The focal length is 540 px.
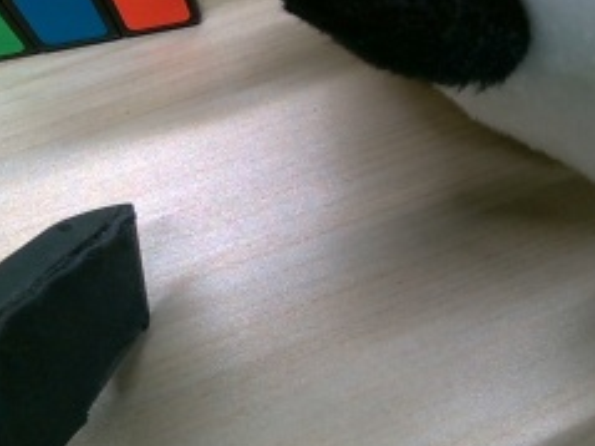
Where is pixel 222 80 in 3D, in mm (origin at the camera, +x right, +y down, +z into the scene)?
(-16, -32, 121)

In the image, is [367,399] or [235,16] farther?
[235,16]

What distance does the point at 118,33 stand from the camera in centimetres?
12.6

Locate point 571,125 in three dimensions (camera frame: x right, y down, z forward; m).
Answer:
(0.035, -0.012, 0.065)

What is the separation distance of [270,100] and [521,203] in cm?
5.7

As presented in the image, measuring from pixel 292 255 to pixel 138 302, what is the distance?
0.029 meters

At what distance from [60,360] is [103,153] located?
0.191 feet

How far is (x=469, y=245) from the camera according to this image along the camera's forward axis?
10.0 cm

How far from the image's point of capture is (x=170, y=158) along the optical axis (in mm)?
115

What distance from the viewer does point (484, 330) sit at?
0.094 m

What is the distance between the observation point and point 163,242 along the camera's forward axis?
0.352ft

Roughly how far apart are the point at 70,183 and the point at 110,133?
13 mm

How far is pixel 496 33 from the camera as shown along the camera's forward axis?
0.055 meters

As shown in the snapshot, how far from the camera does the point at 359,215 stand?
10.5 cm

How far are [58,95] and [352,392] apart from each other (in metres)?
0.090

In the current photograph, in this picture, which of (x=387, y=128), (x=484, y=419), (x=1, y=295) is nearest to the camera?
(x=1, y=295)

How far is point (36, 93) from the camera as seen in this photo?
125 mm

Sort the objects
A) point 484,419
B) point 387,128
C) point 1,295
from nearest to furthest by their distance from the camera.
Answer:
point 1,295, point 484,419, point 387,128

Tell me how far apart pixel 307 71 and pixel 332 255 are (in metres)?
0.044

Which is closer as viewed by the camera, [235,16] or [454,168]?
[454,168]

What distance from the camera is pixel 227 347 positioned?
9.8 cm

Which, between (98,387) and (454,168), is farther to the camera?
(454,168)

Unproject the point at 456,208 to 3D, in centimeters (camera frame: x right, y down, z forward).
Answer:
(3.1, -0.3, 10.4)
